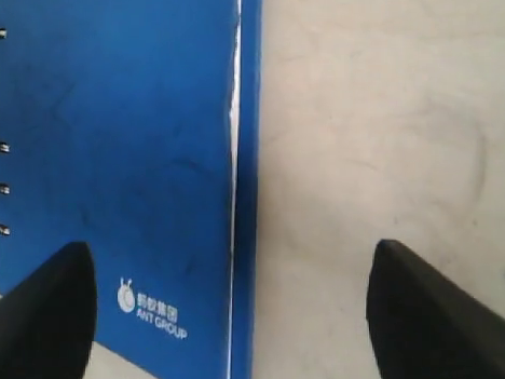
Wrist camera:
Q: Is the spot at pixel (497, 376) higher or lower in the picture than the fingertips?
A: lower
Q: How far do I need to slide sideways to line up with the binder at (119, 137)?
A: 3.8 centimetres left
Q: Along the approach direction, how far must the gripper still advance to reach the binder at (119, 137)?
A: ~7.6 centimetres
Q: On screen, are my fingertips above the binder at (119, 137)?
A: no
